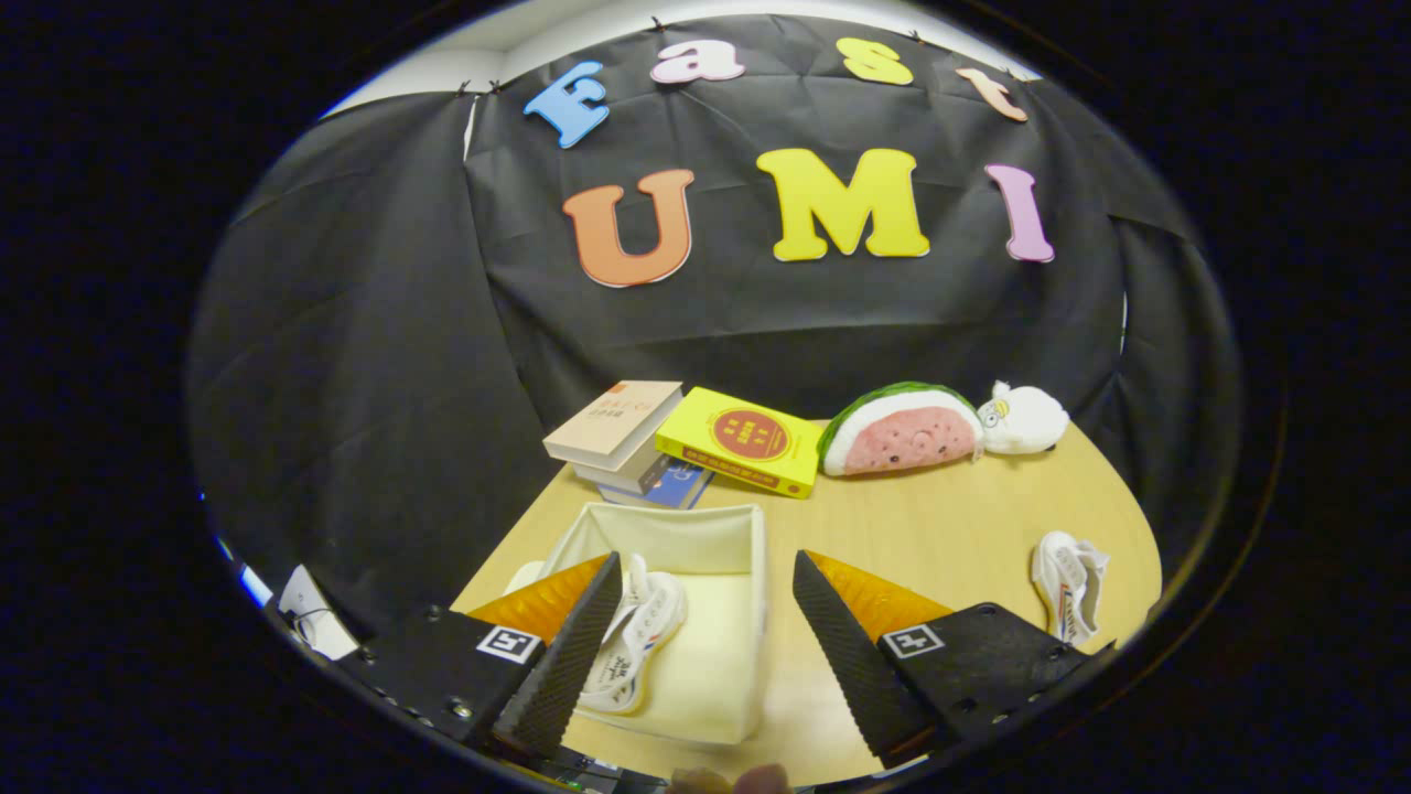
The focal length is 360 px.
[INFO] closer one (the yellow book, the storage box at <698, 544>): The storage box
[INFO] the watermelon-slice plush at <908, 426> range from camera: 50.0 cm
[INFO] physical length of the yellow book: 26.4 cm
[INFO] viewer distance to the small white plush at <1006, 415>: 48.1 cm
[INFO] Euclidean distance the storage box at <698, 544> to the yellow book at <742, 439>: 25.1 cm
